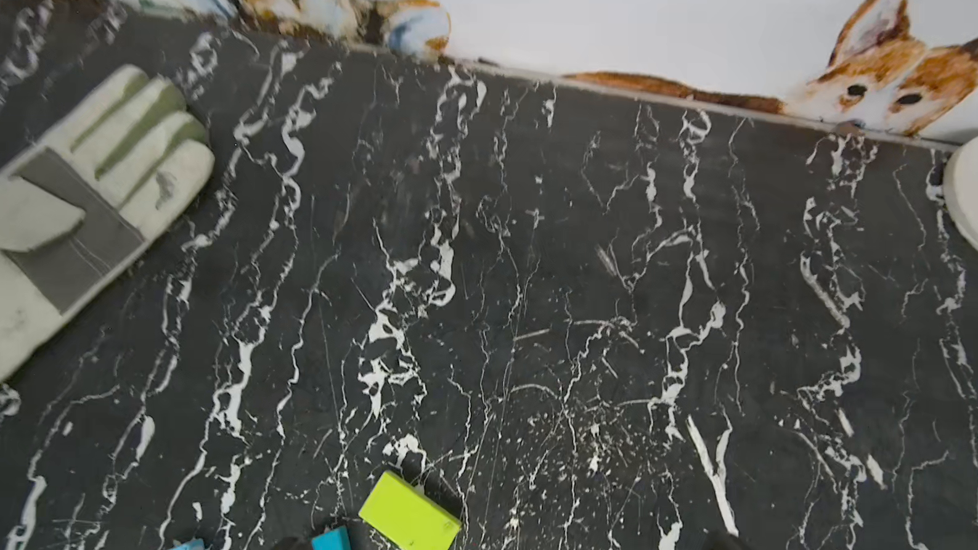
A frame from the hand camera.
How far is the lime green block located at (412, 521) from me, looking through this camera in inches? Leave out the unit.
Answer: 10.5
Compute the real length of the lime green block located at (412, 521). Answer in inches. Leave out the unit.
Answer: 2.4
